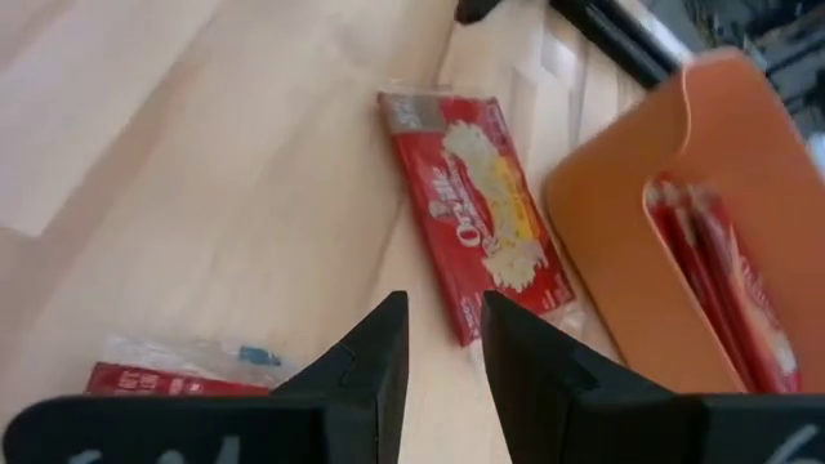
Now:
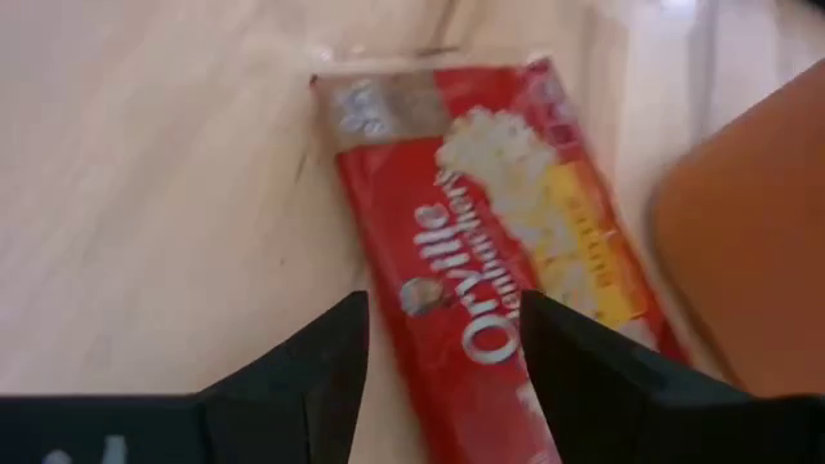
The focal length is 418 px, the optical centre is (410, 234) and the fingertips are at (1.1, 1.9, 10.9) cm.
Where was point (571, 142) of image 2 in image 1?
[505, 145]
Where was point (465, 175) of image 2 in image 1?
[454, 155]
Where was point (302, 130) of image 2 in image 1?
[371, 121]
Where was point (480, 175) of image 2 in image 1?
[461, 156]
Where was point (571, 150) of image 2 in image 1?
[506, 149]
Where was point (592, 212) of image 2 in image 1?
[515, 182]
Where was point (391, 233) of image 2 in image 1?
[421, 178]
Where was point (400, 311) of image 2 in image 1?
[426, 214]
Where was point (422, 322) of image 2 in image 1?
[437, 221]
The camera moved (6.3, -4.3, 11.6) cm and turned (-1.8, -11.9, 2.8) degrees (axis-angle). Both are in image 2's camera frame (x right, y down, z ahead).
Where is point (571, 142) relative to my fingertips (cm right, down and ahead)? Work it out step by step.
Match in image 1: (505, 145)
Lens distortion: small
Corrected for the turn = (505, 145) rotated by (1.8, 11.9, -2.8) degrees = (598, 117)
Shift in x = 598 - 571 = 27 px
Pixels from centre = 598 - 410 = 188 px
Depth = (focal length · move right - pixels from centre · move ahead) / shift = (418 · 6.3 - 188 · 11.6) / 27 = (2633.4 - 2180.8) / 27 = 452.6 / 27 = 16.8 cm
Right of the camera = (x - centre x) · depth / focal length = (571 - 410) · 16.8 / 418 = 6.5 cm
Down from the camera = (y - centre y) · depth / focal length = (142 - 234) · 16.8 / 418 = -3.7 cm
From the fingertips = (right, down, depth) - fingertips = (6.5, -3.7, 16.8) - (1.1, 1.9, 10.9) = (5.4, -5.6, 5.9) cm
Between the fingers? no
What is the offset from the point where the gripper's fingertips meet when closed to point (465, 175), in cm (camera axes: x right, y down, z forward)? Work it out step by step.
Match in image 1: (454, 155)
Lens distortion: small
Corrected for the turn = (454, 155) rotated by (1.8, 11.9, -2.8) degrees = (541, 133)
Shift in x = 541 - 465 = 76 px
Pixels from centre = 541 - 410 = 131 px
Depth = (focal length · move right - pixels from centre · move ahead) / shift = (418 · 6.3 - 131 · 11.6) / 76 = (2633.4 - 1519.6) / 76 = 1113.8 / 76 = 14.7 cm
Right of the camera = (x - centre x) · depth / focal length = (465 - 410) · 14.7 / 418 = 1.9 cm
Down from the camera = (y - centre y) · depth / focal length = (175 - 234) · 14.7 / 418 = -2.1 cm
From the fingertips = (right, down, depth) - fingertips = (1.9, -2.1, 14.7) - (1.1, 1.9, 10.9) = (0.8, -4.0, 3.8) cm
Between the fingers? no
